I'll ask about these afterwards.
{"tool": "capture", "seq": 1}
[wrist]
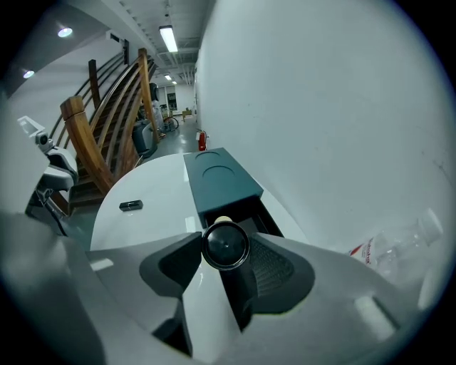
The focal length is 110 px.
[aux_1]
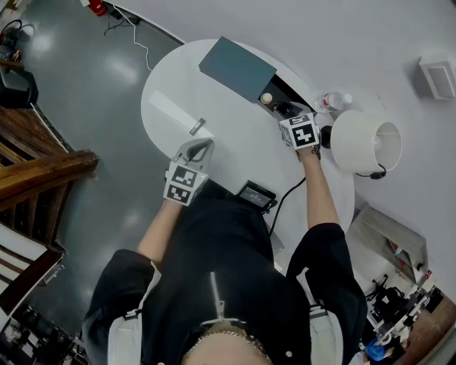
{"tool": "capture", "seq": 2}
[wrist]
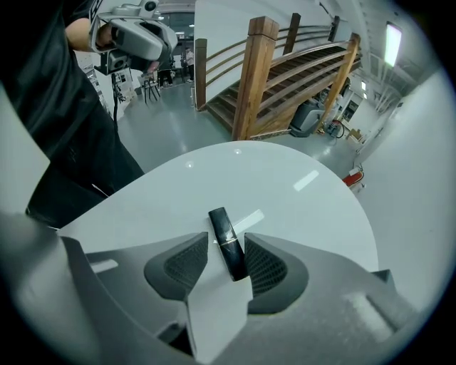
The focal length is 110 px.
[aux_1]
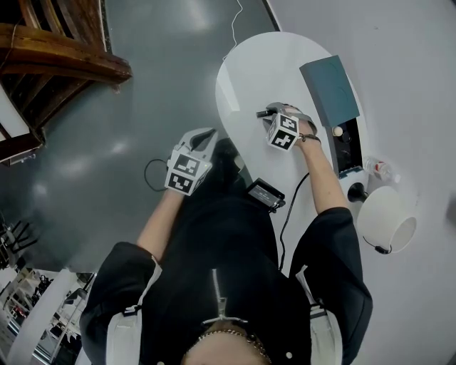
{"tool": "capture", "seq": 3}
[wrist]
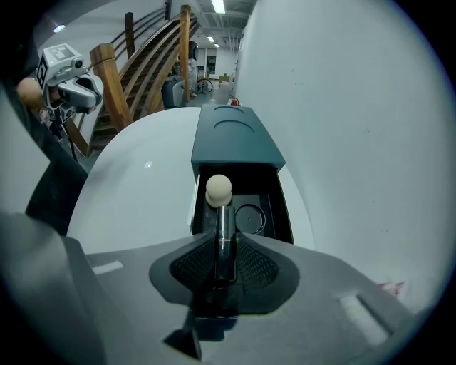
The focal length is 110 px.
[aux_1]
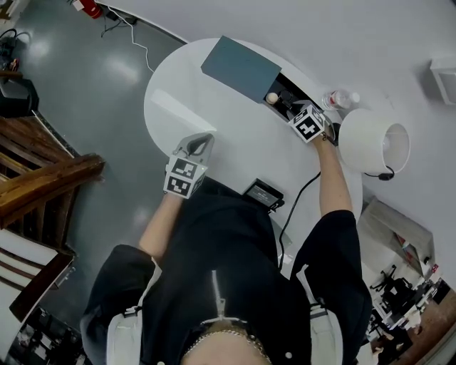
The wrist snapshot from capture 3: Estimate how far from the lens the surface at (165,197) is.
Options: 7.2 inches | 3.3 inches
7.2 inches

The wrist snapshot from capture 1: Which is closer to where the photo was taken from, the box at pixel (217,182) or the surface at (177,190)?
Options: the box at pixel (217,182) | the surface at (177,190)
the box at pixel (217,182)

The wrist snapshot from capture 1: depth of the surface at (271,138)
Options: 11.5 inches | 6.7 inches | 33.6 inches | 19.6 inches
11.5 inches

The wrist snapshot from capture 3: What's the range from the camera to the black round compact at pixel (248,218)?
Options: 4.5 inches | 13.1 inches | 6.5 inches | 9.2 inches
6.5 inches

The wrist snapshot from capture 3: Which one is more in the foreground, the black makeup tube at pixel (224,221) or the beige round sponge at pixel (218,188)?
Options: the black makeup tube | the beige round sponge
the black makeup tube

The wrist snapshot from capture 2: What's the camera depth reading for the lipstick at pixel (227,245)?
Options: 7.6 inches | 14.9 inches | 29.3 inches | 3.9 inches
3.9 inches

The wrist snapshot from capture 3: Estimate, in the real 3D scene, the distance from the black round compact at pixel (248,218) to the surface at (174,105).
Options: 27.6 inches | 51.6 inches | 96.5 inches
96.5 inches

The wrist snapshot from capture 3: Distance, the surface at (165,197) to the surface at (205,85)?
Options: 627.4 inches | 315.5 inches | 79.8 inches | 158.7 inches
158.7 inches

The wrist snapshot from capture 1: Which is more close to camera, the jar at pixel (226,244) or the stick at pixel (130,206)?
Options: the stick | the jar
the jar

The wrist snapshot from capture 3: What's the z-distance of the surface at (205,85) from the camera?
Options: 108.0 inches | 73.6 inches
108.0 inches

